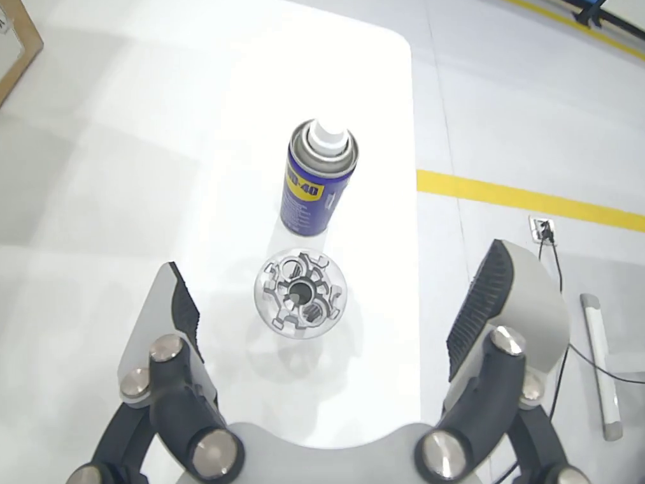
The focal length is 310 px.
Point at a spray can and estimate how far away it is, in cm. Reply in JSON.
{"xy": [318, 179], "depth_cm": 19.1}
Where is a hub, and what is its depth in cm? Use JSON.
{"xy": [300, 298], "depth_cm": 19.4}
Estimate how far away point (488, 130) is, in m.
1.311
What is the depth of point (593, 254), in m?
1.170
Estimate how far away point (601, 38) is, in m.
2.106
